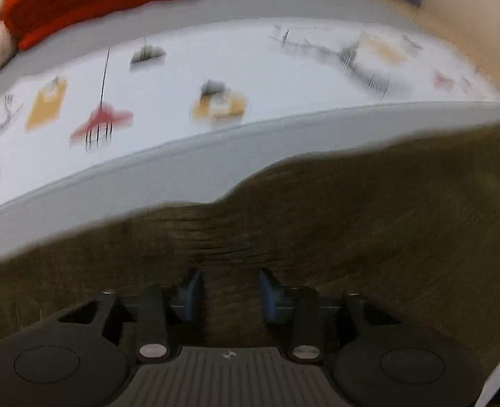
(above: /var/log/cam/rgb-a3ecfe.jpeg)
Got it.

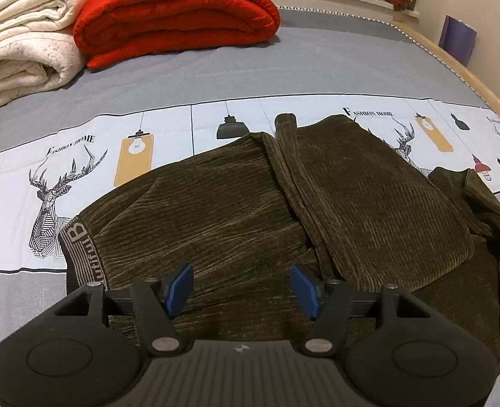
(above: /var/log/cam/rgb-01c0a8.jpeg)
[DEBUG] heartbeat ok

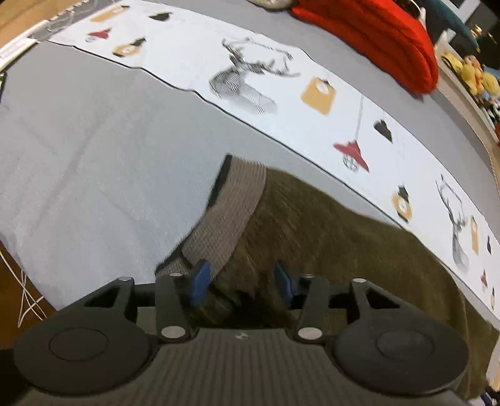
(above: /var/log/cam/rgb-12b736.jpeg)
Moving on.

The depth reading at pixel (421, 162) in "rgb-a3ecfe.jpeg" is 18.2 cm.
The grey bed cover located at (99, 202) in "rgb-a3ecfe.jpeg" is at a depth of 19.7 cm.
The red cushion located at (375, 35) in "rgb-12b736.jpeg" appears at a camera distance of 50.8 cm.
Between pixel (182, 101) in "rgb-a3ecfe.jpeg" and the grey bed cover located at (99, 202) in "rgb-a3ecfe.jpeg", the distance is 14.6 cm.
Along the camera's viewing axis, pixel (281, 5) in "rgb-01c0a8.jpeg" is 98.6 cm out.
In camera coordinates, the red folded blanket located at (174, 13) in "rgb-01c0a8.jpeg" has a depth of 52.5 cm.
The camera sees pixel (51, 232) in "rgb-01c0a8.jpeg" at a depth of 30.6 cm.
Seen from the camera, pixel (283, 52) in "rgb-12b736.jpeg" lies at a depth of 44.8 cm.
